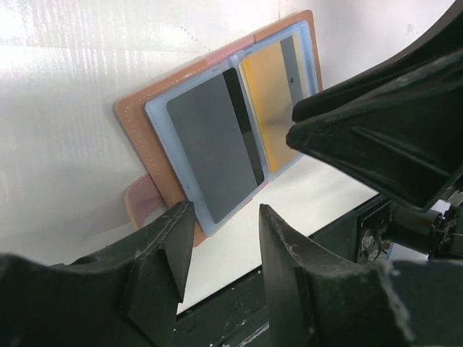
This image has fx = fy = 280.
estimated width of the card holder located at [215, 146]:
9.8 cm
